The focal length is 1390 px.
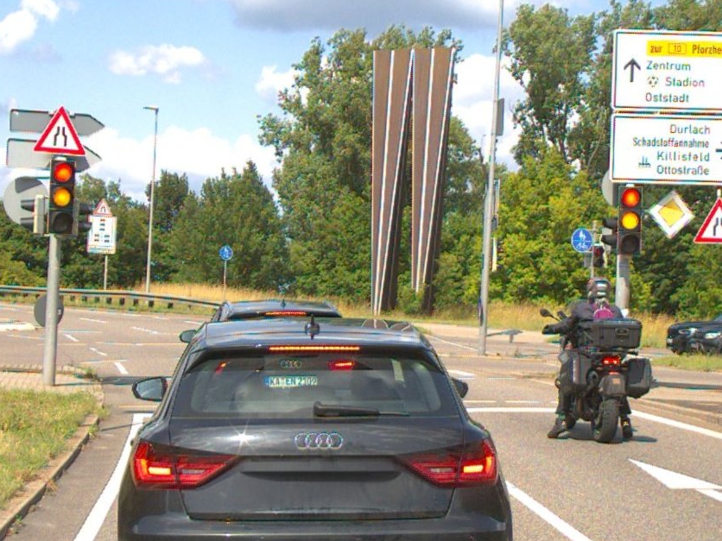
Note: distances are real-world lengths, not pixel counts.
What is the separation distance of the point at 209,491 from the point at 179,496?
0.14 meters

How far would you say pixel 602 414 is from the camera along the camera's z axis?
49.2 ft

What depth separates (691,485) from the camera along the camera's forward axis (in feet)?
37.9

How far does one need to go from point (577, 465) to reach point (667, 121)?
476 inches

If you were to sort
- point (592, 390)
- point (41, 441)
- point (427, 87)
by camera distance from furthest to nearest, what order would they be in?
point (427, 87)
point (592, 390)
point (41, 441)

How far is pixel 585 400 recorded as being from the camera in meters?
15.3

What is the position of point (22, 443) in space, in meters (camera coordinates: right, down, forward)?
(-3.07, 1.49, 12.58)

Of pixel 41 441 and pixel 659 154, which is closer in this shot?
pixel 41 441

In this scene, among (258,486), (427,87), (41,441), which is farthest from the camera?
(427,87)

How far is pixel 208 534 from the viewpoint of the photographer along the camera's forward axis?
5.70m

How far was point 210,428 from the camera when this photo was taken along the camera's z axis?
575 centimetres

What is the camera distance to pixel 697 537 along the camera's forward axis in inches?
366

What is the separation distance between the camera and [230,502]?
18.6ft

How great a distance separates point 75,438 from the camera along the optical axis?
14271 mm

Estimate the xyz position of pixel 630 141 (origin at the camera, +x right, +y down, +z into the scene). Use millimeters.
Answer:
(4558, -2084, 23774)

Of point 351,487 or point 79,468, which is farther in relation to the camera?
point 79,468

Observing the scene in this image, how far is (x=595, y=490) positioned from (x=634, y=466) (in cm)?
154

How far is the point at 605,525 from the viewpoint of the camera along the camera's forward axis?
9.49 m

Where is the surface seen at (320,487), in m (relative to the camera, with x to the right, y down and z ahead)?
(-0.17, 0.86, 5.79)

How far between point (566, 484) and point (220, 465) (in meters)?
6.35

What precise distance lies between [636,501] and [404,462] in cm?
541

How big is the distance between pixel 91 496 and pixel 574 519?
12.4 ft

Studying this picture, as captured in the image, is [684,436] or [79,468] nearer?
[79,468]
